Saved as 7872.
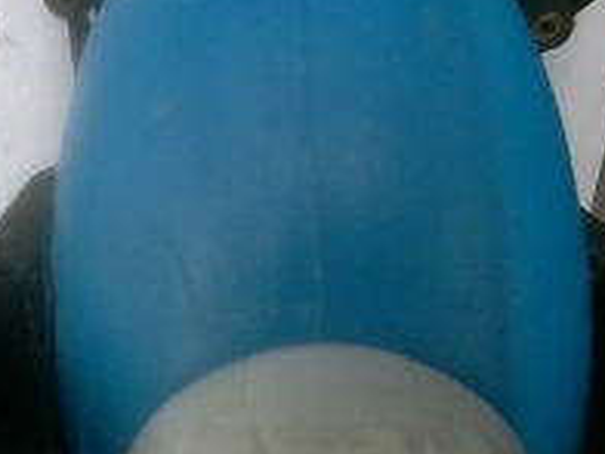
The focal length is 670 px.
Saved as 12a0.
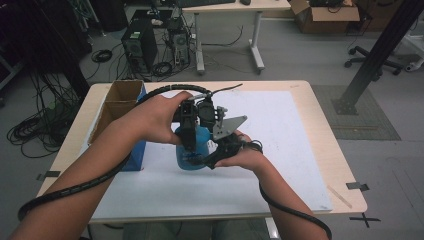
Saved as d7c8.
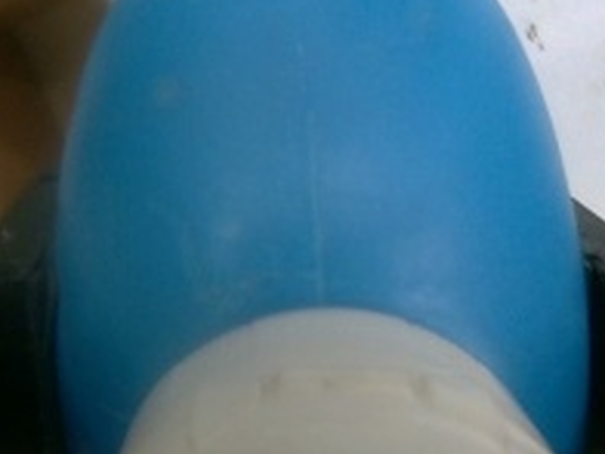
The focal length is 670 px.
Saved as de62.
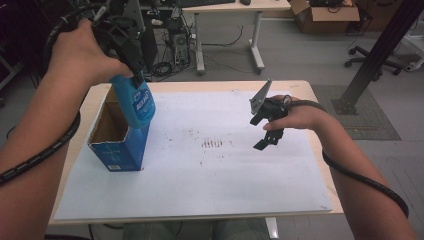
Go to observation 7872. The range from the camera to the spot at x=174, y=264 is 0.063 metres.
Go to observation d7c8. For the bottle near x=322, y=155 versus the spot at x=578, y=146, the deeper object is the spot at x=578, y=146.
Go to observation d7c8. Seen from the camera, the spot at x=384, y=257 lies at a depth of 0.065 metres.
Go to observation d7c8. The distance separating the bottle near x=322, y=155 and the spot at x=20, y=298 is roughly 0.036 metres.
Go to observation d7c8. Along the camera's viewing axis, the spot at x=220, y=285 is 0.064 metres out.
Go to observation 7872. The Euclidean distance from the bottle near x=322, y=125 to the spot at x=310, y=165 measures 0.004 metres.
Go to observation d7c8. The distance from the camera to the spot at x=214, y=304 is 0.063 metres.
